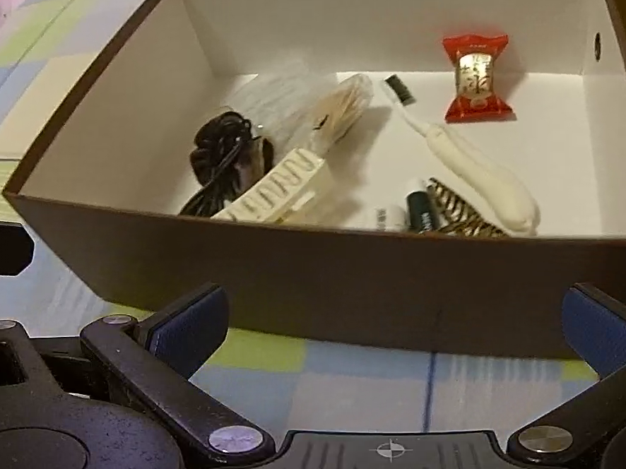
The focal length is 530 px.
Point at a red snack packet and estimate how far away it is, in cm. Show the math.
Pixel: (471, 55)
Edge pixels: (473, 35), (479, 119)
Size in pixels = sqrt((479 - 473)^2 + (119 - 35)^2) = 84 px
True size: about 6.4 cm
Distance from the camera = focal length * true size / size in pixels = 530 * 6.4 / 84 = 40.4 cm
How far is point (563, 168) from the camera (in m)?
0.346
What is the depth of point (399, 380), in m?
0.264
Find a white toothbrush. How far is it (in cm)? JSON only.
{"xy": [491, 179], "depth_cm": 34.2}
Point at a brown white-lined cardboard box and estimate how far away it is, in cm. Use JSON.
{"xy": [102, 183], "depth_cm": 32.5}
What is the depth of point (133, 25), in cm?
35.5
